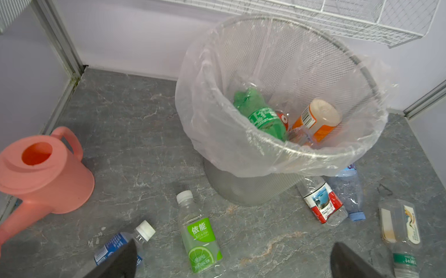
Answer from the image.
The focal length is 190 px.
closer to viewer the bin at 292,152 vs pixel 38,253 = the bin at 292,152
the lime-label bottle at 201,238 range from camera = 346 millimetres
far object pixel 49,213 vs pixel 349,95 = pixel 49,213
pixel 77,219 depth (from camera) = 379 millimetres
